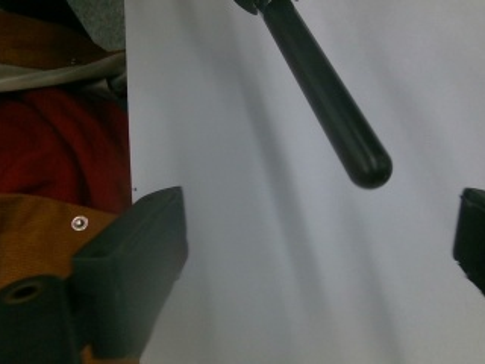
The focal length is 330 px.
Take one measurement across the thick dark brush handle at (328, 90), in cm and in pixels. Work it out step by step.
Physical span ≈ 1.0 cm
Edge pixels: (311, 102), (341, 83)
Apparent span = √((341 − 311)² + (102 − 83)²) = 36 px
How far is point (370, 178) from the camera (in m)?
0.08
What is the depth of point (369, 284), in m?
0.17
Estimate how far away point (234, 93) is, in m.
0.21
